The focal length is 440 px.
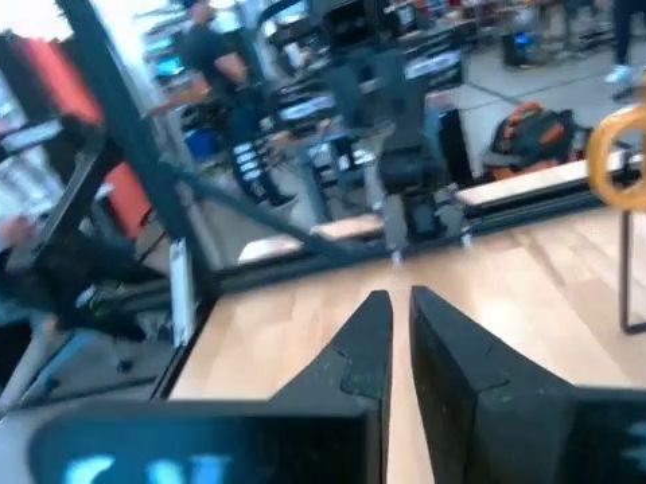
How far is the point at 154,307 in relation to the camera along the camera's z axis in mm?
728

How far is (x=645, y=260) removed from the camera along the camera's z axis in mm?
473

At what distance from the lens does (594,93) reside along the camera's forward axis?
144.19 inches

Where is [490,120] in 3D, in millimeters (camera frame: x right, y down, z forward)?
(1445, -1050, 3664)

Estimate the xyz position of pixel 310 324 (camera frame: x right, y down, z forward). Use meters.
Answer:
(-0.016, 0.108, 0.572)

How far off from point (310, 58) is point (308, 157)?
1756mm

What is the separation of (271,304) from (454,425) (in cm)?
59.3

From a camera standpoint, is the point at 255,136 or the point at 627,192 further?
the point at 255,136

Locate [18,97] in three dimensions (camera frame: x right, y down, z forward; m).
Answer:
(-1.923, -0.916, 2.876)

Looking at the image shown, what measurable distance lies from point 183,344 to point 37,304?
0.299 meters

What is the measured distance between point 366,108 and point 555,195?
402 mm

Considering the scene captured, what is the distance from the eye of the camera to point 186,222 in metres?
0.668

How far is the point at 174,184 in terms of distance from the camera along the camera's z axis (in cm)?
64.5

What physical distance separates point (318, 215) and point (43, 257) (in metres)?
1.637

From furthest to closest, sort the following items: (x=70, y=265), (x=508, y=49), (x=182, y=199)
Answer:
(x=508, y=49)
(x=70, y=265)
(x=182, y=199)

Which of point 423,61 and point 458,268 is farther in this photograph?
point 458,268

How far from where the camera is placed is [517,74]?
4.868 metres

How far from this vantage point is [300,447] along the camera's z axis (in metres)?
0.035

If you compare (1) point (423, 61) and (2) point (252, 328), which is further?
(2) point (252, 328)

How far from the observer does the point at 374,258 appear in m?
0.672

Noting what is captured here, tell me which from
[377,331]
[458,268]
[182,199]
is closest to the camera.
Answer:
[377,331]

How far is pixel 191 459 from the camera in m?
0.037

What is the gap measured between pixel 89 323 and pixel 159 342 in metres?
0.187
